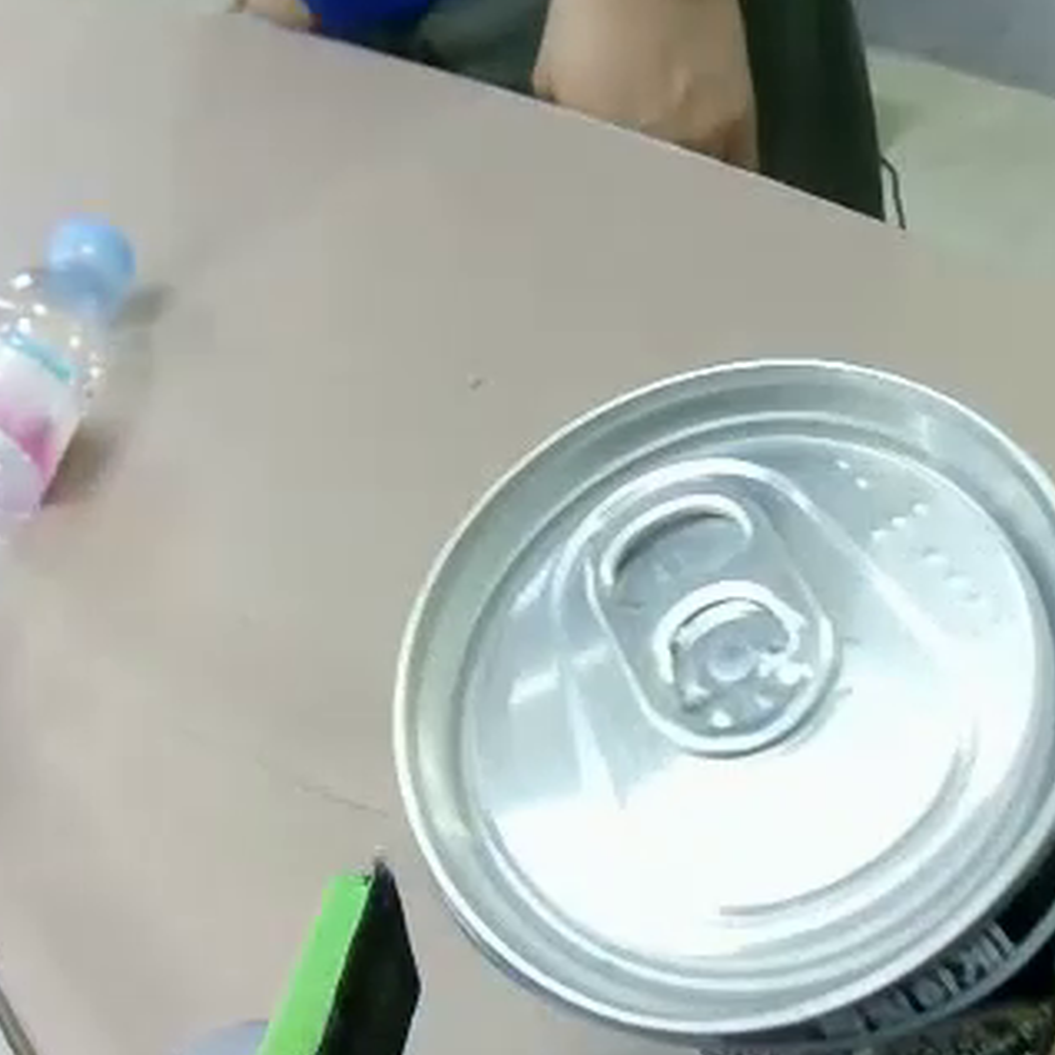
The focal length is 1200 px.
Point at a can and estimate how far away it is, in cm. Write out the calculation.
Pixel: (764, 708)
Edges: (626, 1026), (953, 403)
Size in the image = √((953 - 626)² + (1026 - 403)²) = 704 px
True size ≈ 5.3 cm
Distance from the camera = focal length · true size / size in the image = 1200 · 5.3 / 704 = 9.0 cm
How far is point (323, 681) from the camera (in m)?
0.272
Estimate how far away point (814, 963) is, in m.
0.076
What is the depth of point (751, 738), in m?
0.084
